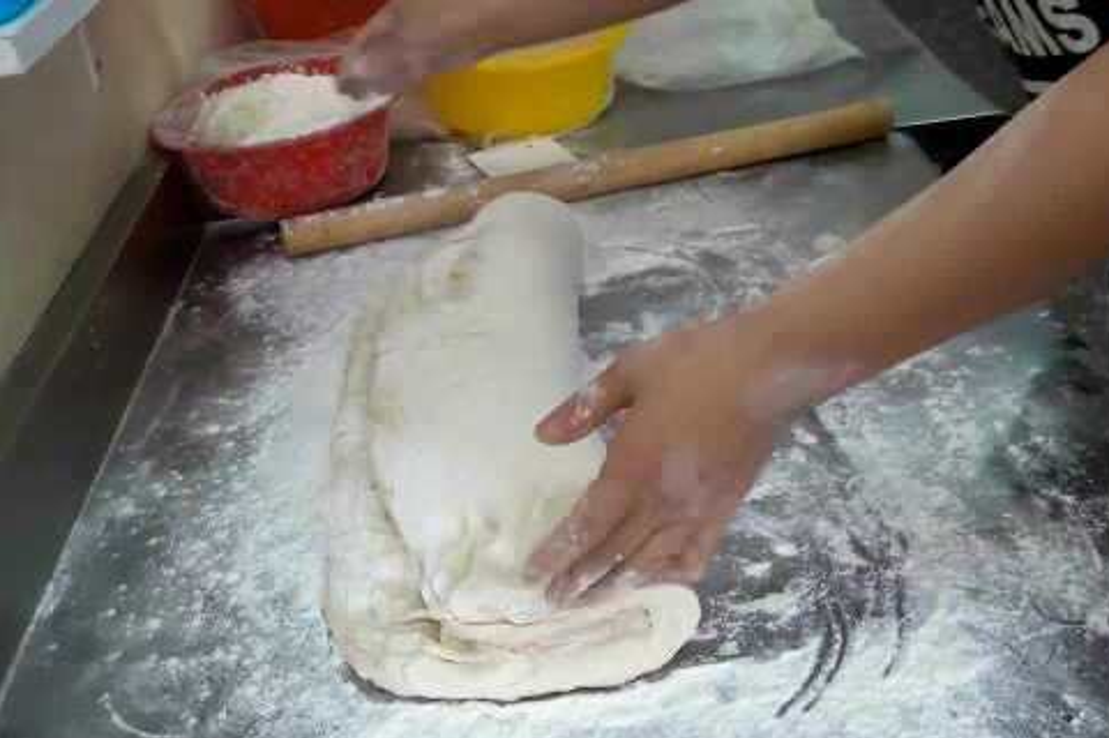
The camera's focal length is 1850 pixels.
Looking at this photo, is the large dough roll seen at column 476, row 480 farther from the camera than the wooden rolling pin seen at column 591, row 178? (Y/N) N
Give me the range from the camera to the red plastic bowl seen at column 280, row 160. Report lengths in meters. 1.71
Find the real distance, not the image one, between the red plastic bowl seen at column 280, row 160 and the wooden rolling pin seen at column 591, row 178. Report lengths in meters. 0.29
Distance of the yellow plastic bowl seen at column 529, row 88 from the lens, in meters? 1.84
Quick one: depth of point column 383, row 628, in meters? 1.27
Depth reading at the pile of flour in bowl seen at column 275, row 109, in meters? 1.76
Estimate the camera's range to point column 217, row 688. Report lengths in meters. 1.26
